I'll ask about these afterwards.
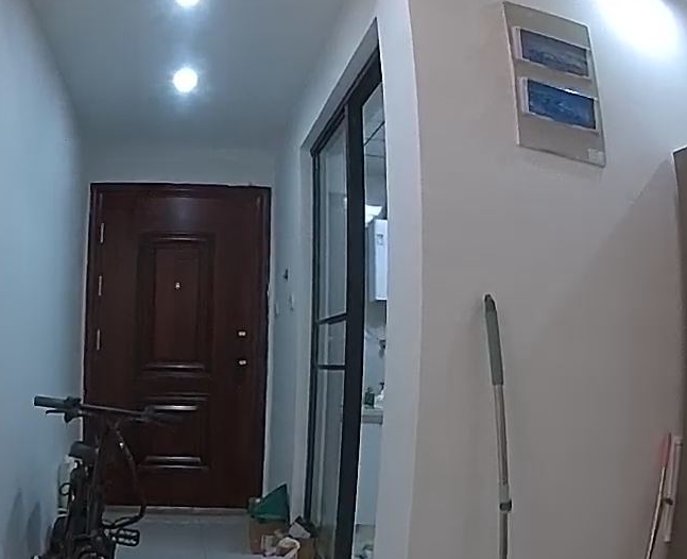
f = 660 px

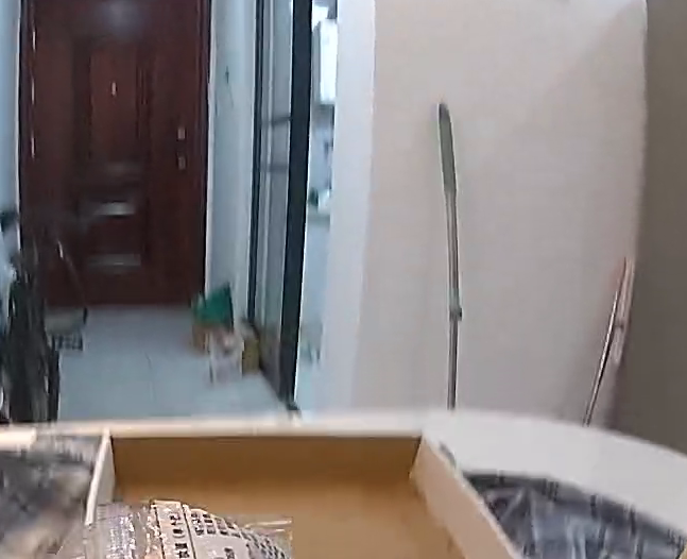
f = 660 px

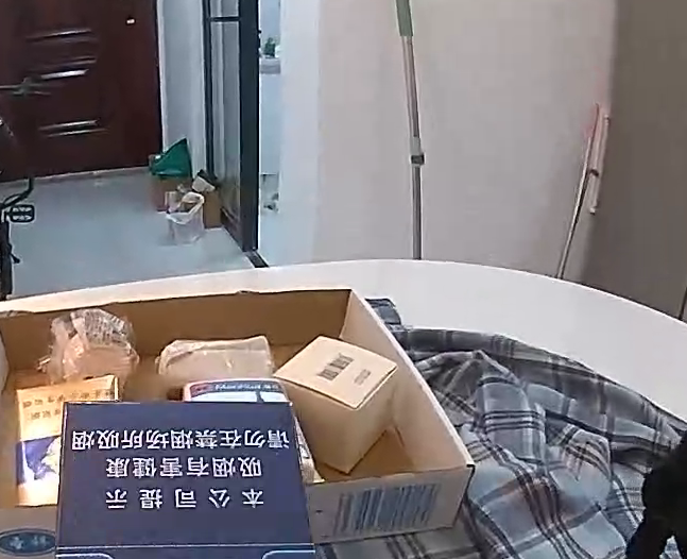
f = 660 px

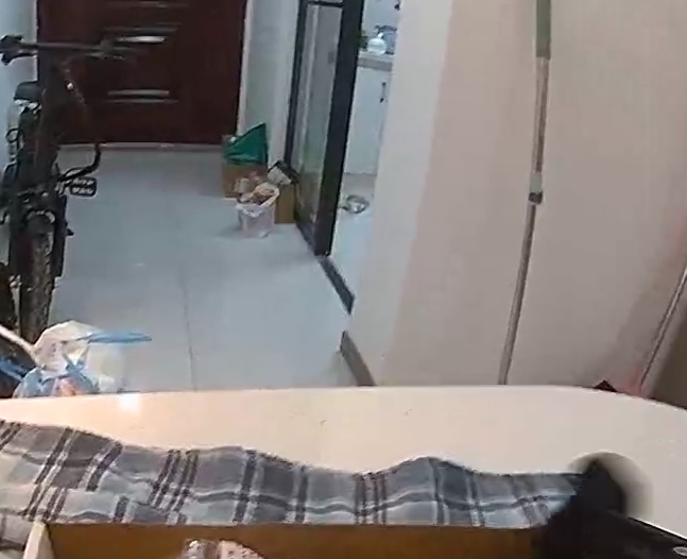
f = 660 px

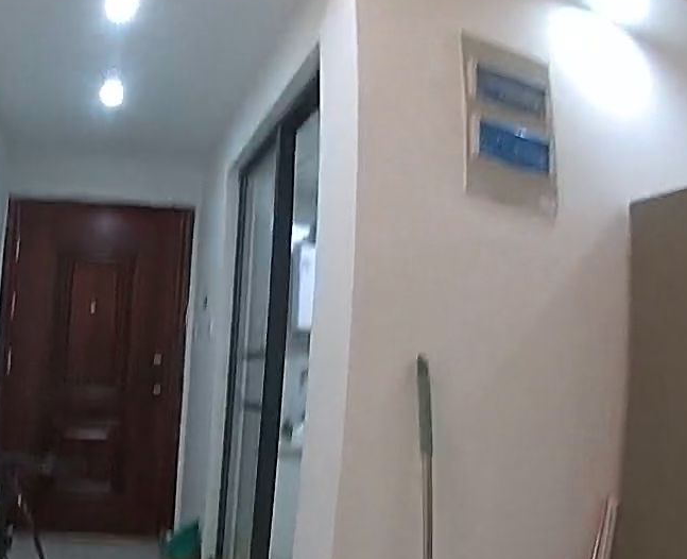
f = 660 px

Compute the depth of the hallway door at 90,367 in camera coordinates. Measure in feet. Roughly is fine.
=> ~13 feet
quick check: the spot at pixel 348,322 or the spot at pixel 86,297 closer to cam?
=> The spot at pixel 348,322
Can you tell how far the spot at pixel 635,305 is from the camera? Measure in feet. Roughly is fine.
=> ~6 feet
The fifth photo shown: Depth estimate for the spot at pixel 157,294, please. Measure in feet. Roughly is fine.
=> ~13 feet
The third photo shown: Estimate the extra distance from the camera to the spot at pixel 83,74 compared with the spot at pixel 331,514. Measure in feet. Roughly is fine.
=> ~11 feet
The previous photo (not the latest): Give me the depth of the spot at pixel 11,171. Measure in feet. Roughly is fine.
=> ~9 feet
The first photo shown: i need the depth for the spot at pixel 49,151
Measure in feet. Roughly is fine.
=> ~9 feet
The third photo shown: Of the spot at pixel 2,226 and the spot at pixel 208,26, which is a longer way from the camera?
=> The spot at pixel 208,26
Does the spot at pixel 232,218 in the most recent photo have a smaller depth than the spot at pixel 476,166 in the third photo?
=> No
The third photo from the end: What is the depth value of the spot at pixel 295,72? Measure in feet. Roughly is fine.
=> ~6 feet
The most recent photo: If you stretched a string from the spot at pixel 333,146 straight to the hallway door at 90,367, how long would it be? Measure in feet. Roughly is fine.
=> ~9 feet
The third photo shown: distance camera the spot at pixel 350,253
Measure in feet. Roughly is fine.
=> ~6 feet
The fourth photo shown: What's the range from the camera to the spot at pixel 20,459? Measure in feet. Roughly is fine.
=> ~1 foot
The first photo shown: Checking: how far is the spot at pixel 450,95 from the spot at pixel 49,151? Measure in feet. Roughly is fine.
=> ~6 feet
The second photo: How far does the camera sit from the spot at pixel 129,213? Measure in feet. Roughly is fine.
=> ~13 feet
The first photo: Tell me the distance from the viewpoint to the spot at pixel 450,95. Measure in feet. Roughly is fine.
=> ~6 feet
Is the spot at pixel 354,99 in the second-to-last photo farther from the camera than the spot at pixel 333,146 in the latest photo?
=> Yes
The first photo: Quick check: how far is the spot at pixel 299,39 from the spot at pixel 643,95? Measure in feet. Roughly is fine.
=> ~5 feet
